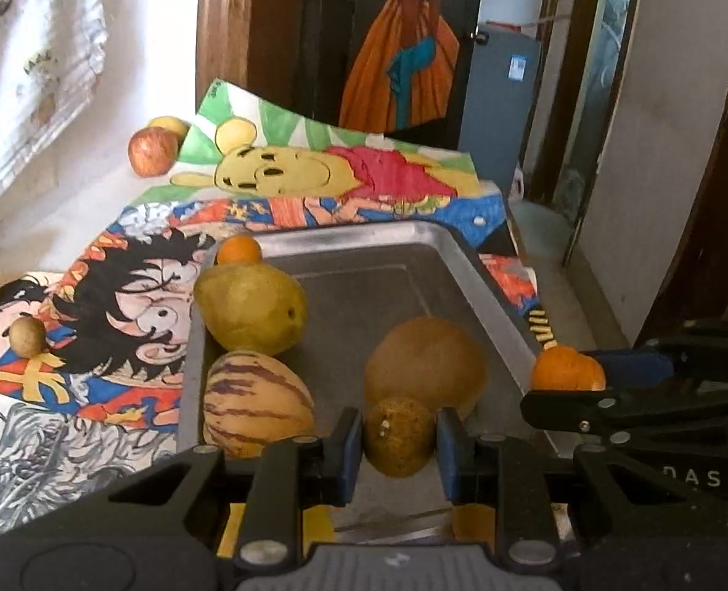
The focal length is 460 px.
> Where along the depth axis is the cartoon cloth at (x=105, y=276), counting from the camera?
321 mm
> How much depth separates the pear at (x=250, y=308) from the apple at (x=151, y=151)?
239 mm
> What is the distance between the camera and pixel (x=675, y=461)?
107 mm
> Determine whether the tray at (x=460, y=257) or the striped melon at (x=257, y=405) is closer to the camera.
the striped melon
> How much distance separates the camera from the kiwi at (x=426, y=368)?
206 mm
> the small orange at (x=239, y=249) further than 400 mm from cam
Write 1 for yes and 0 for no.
0
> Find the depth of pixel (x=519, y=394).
242 mm
